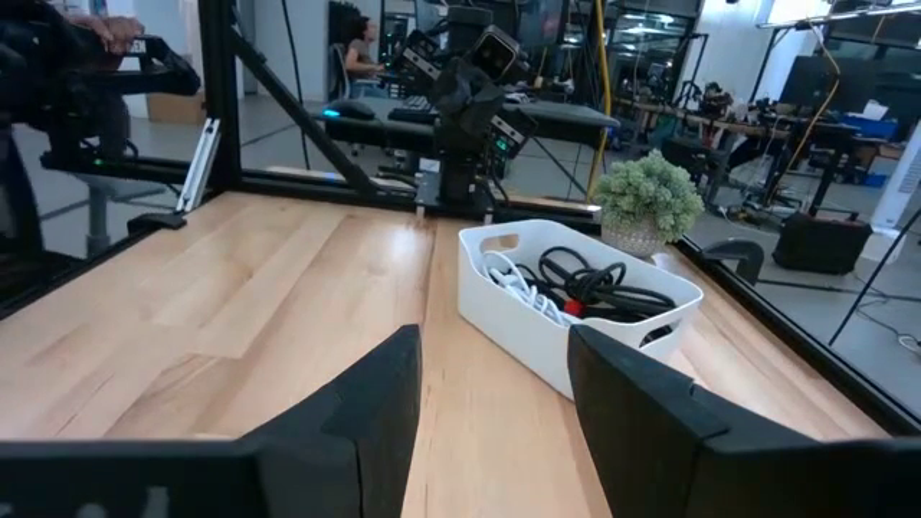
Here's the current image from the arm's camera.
The lateral correction needed for the white bin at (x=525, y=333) is to the right.
The approach depth from the fingertips to the white bin is about 24.3 centimetres.
